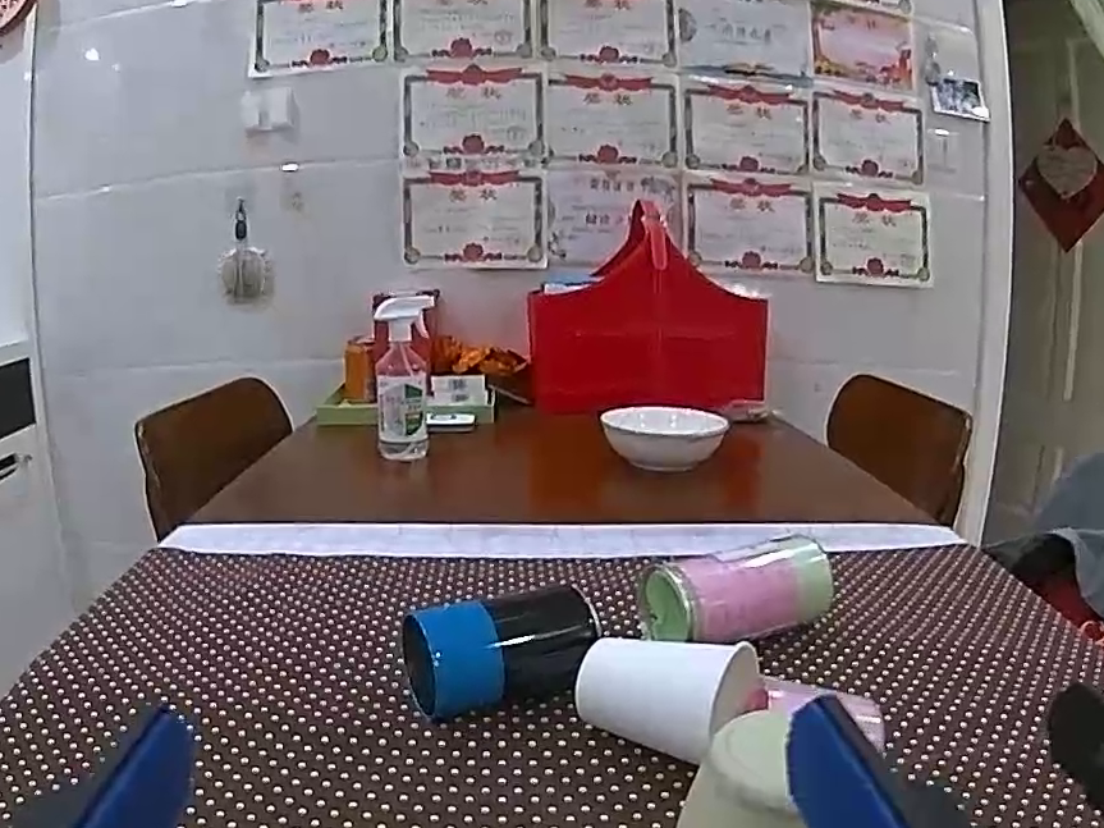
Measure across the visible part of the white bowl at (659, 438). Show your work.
Real span ≈ 14.6 cm
Opposite edges: (608, 438), (722, 438)
Span in the image = 722 - 608 = 114 px
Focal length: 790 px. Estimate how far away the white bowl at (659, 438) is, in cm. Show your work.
Distance = focal length * real span / span in the image = 790 * 14.6 / 114 = 101.2 cm
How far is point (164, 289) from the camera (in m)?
1.502
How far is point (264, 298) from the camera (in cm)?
150.4
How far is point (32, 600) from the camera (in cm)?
152.2
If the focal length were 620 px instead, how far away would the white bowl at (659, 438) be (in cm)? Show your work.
Distance = focal length * real span / span in the image = 620 * 14.6 / 114 = 79.4 cm
